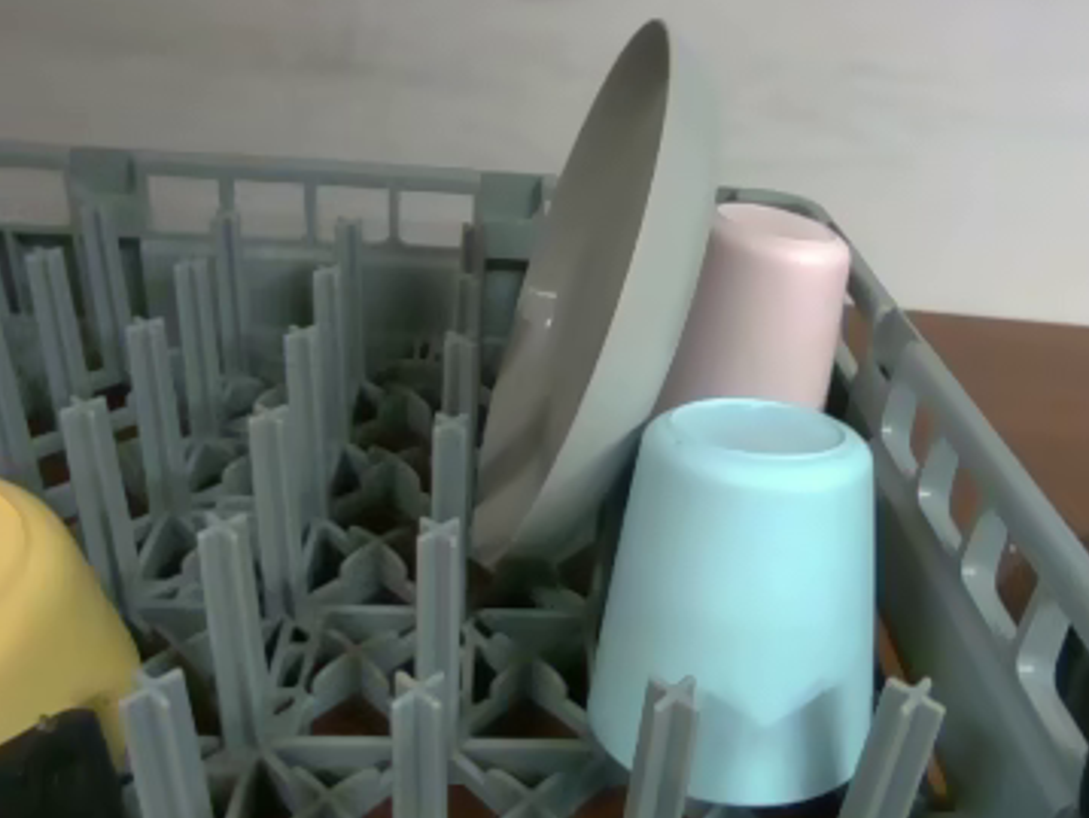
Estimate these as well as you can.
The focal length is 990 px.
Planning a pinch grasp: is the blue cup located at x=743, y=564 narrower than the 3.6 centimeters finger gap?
no
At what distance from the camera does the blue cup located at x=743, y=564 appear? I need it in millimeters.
That's 229 millimeters.
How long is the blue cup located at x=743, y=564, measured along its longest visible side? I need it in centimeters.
Somewhere around 9.9 centimeters.
